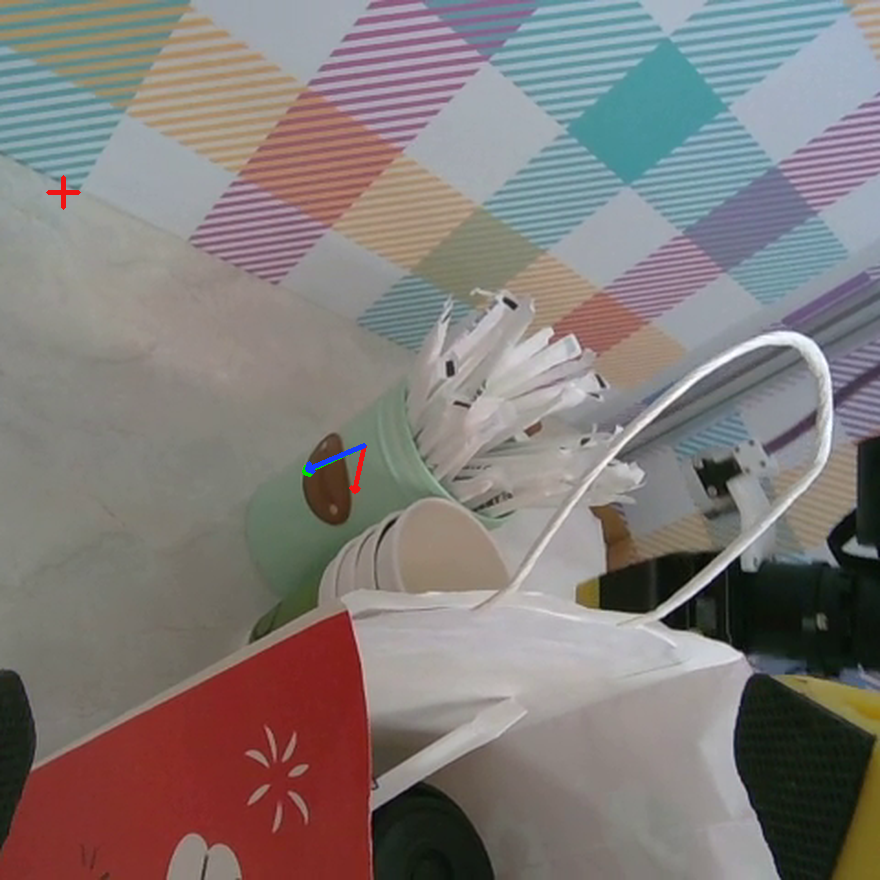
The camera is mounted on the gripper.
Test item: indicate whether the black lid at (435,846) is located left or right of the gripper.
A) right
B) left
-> A
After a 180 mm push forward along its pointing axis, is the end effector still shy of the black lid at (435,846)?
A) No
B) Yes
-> A
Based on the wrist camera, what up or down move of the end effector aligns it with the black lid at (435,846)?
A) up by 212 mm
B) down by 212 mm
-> B
